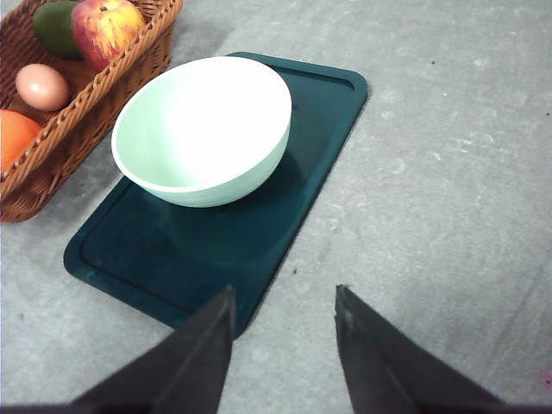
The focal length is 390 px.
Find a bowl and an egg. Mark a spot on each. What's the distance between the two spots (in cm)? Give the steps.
Bowl: pixel (200, 137), depth ≈ 33.5 cm
Egg: pixel (43, 88), depth ≈ 38.0 cm
Difference in the image plane ≈ 17.0 cm
Depth difference = 38.0 - 33.5 = 4.5 cm
Distance = √(difference in the image plane² + depth difference²) = √(17.0² + 4.5²) = 17.6 cm
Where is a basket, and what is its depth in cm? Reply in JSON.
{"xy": [73, 129], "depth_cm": 33.8}
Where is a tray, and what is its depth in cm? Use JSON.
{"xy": [161, 256], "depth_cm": 29.5}
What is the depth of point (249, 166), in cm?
25.2
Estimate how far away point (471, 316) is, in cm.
24.1
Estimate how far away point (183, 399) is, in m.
0.077
